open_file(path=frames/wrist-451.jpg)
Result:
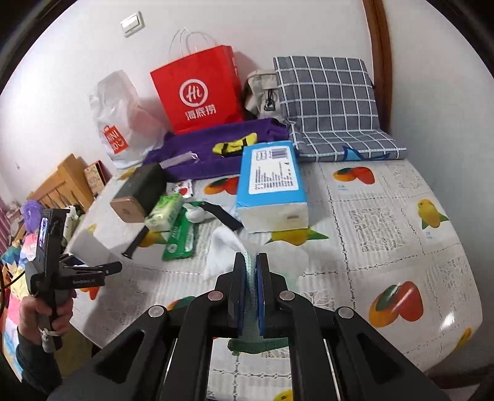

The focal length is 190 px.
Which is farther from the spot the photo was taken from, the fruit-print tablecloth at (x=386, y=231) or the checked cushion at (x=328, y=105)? the checked cushion
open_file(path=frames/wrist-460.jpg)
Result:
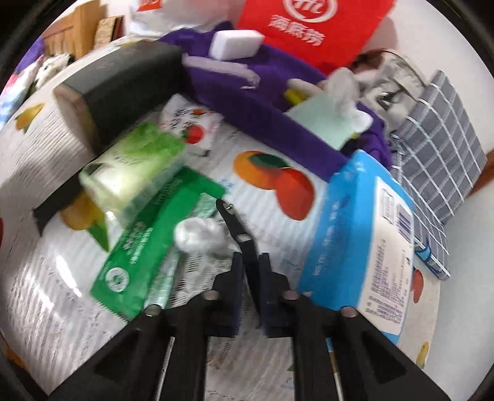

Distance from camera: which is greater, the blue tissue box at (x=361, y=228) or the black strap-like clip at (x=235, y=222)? the black strap-like clip
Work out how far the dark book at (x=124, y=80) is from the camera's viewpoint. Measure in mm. 100 mm
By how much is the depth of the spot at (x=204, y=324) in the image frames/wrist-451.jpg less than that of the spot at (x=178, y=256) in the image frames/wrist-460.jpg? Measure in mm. 62 mm
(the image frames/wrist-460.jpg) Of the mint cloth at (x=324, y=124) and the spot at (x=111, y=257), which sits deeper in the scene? the mint cloth at (x=324, y=124)
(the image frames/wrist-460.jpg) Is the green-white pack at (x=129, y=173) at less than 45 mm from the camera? nope
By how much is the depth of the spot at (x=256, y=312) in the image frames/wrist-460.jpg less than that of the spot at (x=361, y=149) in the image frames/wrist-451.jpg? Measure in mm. 204 mm
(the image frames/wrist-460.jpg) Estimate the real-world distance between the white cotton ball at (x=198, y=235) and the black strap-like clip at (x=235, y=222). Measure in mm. 27 mm
